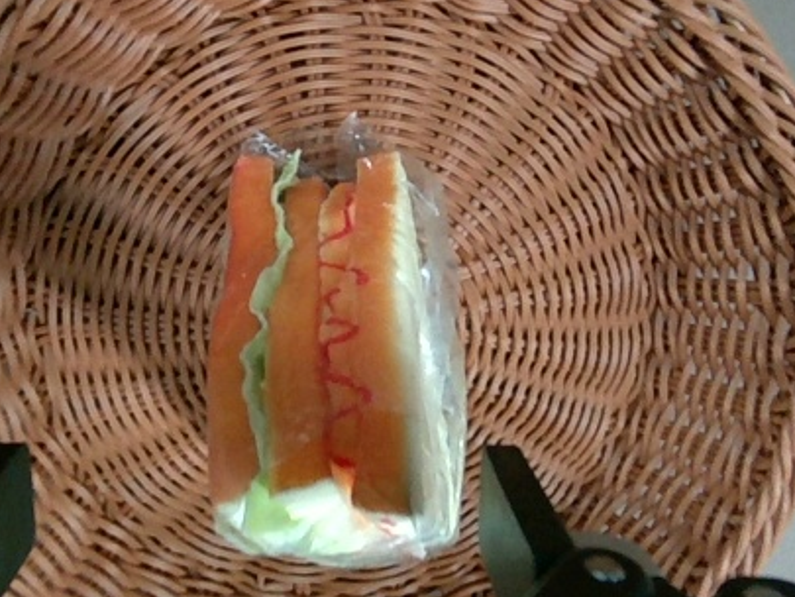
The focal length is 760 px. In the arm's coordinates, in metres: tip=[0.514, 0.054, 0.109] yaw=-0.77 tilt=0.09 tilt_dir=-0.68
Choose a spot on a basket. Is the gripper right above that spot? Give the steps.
Basket: at (629, 128)
Where the gripper would land: (263, 460)
Offset right in the picture ≈ 0.125 m
Offset up in the picture ≈ 0.065 m
Picture right, in the arm's axes = (cos(yaw), sin(yaw)) = (cos(-0.77), sin(-0.77)) = (0.718, -0.696)
Picture up, in the arm's axes = (-sin(yaw), cos(yaw)) = (0.696, 0.718)
Move = offset right · picture right + offset up · picture up = 0.125 · (0.718, -0.696) + 0.065 · (0.696, 0.718) = (0.135, -0.040) m
Goal = tip + move = (0.514, 0.054) + (0.135, -0.040) = (0.649, 0.014) m
Length of the move = √(0.135² + (-0.040)²) = 0.141 m
Lined up (within 0.02 m)? 0.141 ≥ 0.02, so no
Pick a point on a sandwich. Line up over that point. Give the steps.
Sandwich: at (332, 364)
Where the gripper would land: (263, 460)
Offset right in the picture ≈ 0.016 m
Offset up in the picture ≈ 0.020 m
Picture right, in the arm's axes = (cos(yaw), sin(yaw)) = (cos(-0.77), sin(-0.77)) = (0.718, -0.696)
Picture up, in the arm's axes = (-sin(yaw), cos(yaw)) = (0.696, 0.718)
Move = offset right · picture right + offset up · picture up = 0.016 · (0.718, -0.696) + 0.020 · (0.696, 0.718) = (0.025, 0.003) m
Goal = tip + move = (0.514, 0.054) + (0.025, 0.003) = (0.539, 0.057) m
Length of the move = √(0.025² + 0.003²) = 0.025 m
Already lined up (within 0.02 m)? 0.025 ≥ 0.02, so no
